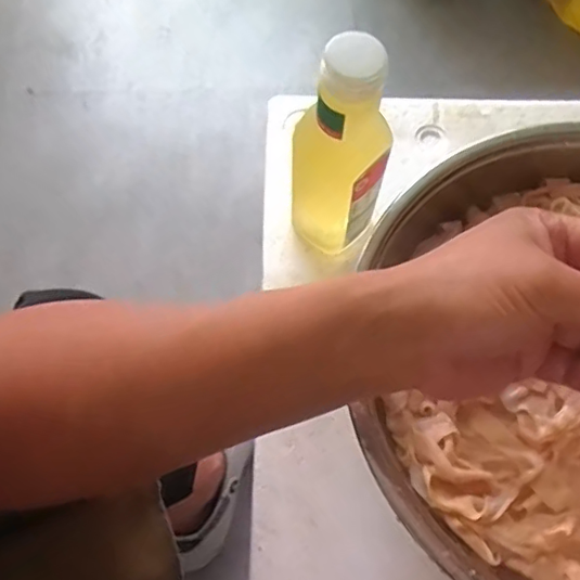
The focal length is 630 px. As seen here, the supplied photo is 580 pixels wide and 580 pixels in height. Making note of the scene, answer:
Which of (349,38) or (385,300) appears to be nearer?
(385,300)

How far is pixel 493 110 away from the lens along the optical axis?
60.3 cm

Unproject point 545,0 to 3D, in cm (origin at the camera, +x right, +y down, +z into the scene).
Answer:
(47.0, -53.0, 111.6)

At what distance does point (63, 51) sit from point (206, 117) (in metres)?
0.27

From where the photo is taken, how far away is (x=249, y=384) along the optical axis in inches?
11.31

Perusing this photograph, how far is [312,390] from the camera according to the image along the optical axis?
0.29 m

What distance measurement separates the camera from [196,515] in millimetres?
732

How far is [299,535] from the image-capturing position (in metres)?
0.46

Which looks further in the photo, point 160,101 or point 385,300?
point 160,101

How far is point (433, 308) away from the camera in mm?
260

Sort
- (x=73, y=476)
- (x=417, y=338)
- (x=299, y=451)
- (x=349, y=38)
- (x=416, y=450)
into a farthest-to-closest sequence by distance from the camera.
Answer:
1. (x=299, y=451)
2. (x=416, y=450)
3. (x=349, y=38)
4. (x=73, y=476)
5. (x=417, y=338)

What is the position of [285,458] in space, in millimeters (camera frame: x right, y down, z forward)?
(-2, 129, 482)

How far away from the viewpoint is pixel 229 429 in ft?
0.99

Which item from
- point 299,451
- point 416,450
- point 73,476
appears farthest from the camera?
point 299,451

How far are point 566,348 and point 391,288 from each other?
0.319 feet

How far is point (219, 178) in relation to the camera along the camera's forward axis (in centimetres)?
104.6

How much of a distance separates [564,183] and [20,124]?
0.97m

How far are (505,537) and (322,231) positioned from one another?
10.93 inches

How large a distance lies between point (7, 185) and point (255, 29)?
1.681 ft

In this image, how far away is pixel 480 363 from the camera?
27.1 centimetres

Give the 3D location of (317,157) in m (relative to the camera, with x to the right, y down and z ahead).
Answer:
(0.021, -0.101, 0.477)

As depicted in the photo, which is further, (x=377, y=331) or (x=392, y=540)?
(x=392, y=540)

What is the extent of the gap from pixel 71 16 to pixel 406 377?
42.78 inches
